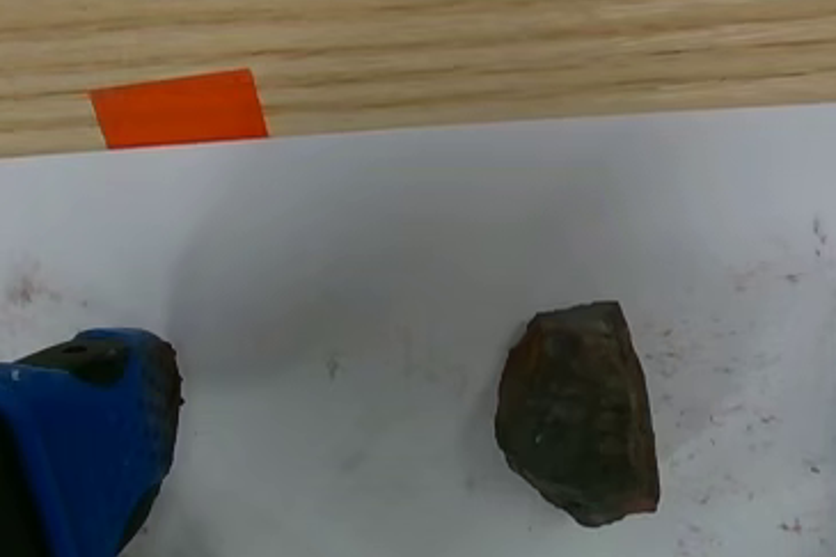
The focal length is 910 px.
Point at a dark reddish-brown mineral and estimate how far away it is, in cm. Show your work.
Position in the image: (573, 422)
Edge pixels: (554, 312), (590, 527)
Apparent size = √((590 - 554)² + (527 - 312)²) = 218 px
True size ≈ 2.7 cm
Distance = focal length · true size / apparent size = 910 · 2.7 / 218 = 11.3 cm
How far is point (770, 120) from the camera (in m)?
0.104
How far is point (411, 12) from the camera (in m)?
0.101
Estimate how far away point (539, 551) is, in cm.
13.1
